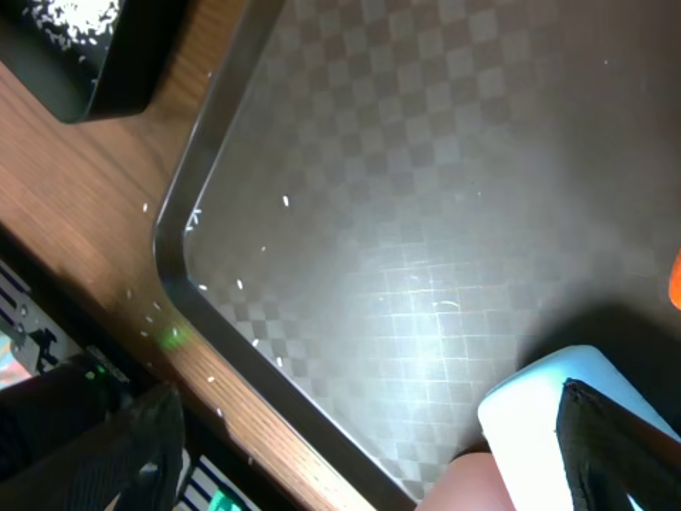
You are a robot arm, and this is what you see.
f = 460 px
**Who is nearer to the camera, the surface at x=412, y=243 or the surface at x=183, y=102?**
surface at x=412, y=243

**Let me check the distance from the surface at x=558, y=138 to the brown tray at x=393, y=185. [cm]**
8.0

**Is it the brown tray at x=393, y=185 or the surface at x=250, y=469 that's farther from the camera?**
surface at x=250, y=469

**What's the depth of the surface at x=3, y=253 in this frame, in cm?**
40.8

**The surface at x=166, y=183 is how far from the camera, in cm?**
31.7

